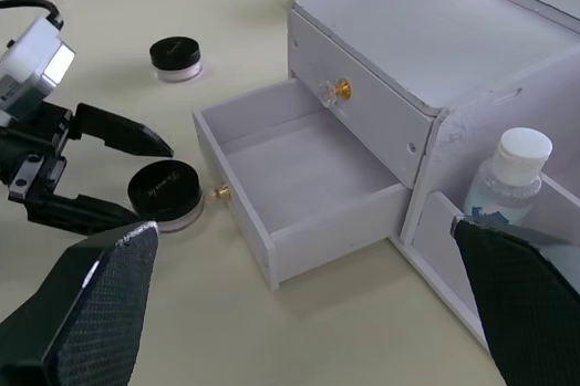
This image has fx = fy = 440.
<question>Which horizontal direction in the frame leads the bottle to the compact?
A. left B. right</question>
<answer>A.</answer>
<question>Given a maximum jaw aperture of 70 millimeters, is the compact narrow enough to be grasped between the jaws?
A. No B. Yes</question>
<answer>B.</answer>
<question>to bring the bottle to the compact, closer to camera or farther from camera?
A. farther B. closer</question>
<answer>A.</answer>
